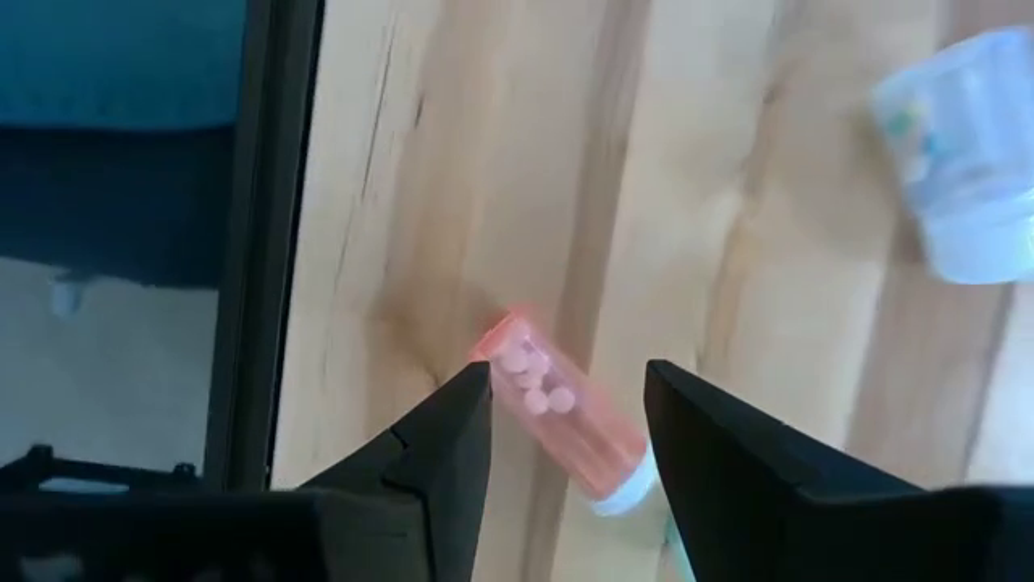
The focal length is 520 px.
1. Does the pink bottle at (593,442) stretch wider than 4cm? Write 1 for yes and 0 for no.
0
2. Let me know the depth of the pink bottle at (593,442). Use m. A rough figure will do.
0.16m
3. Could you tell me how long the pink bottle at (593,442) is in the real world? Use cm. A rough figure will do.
7cm
